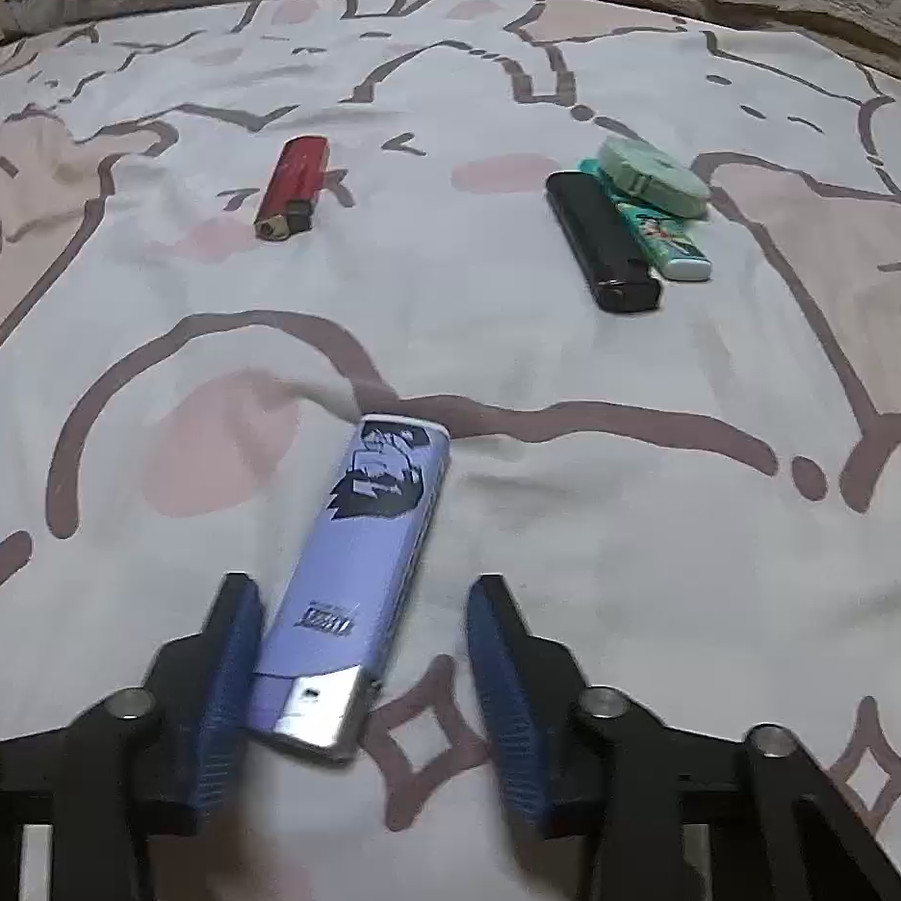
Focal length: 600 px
Looking at the purple lighter at pixel (x=336, y=619), how wide is it (inches)? Digits only. 0.9
depth from camera for the purple lighter at pixel (x=336, y=619)
Answer in inches. Digits only. 4.3
How much distance separates the camera from the red lighter at pixel (x=288, y=202) (inches)? Digits only. 8.8
